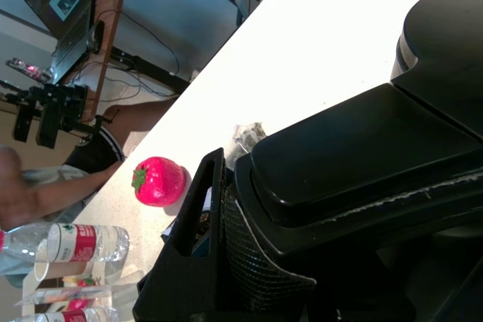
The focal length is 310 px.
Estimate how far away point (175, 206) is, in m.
0.492
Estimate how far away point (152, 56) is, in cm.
152.7
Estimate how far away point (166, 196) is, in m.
0.453
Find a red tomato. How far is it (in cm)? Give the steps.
Location: (159, 178)
Opposite edges: (132, 181), (185, 181)
Apparent size = 185 - 132 = 53 px
True size: about 7.8 cm
Depth = focal length * true size / apparent size = 310 * 7.8 / 53 = 45.6 cm
